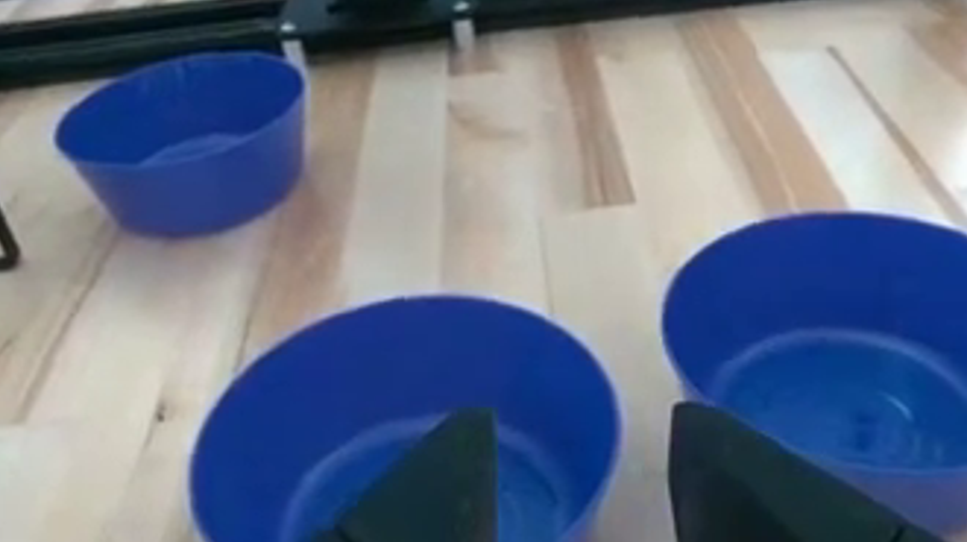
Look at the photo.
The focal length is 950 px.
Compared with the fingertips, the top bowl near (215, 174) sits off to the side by 146 mm to the left.
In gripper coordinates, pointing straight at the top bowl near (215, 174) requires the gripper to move down.
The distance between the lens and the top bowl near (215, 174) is 443 mm.
